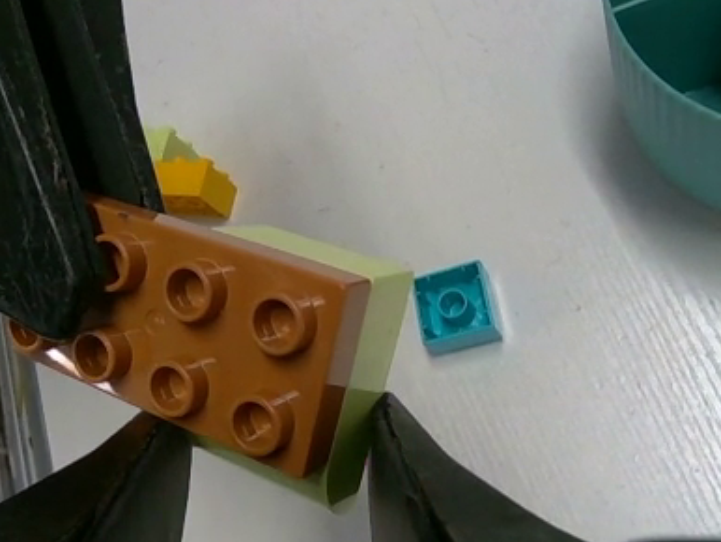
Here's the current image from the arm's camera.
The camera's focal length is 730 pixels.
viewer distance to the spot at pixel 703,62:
28.6 cm
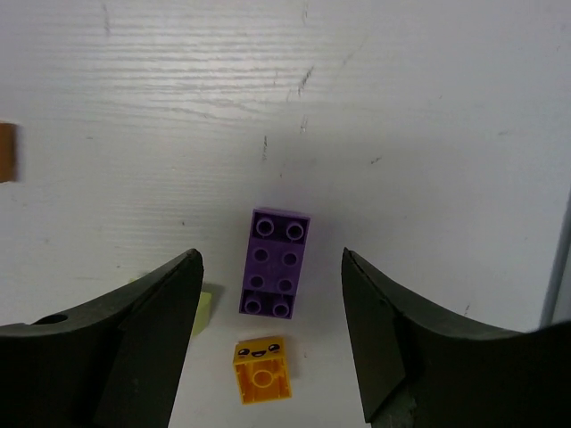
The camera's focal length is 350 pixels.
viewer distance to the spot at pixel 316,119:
19.6 cm
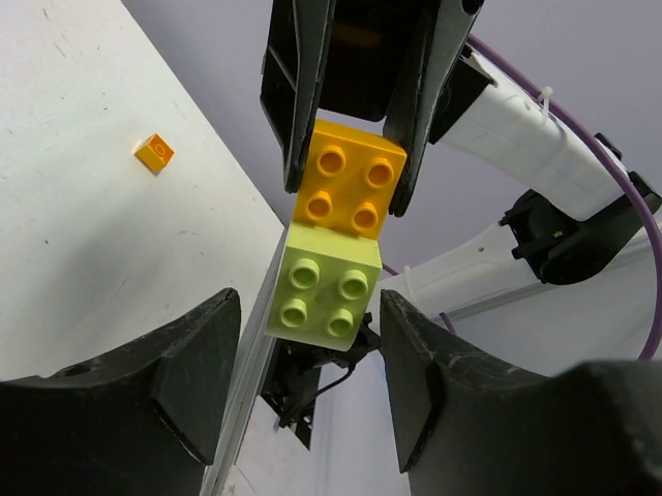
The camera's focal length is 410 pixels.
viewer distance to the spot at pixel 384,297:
13.8 cm
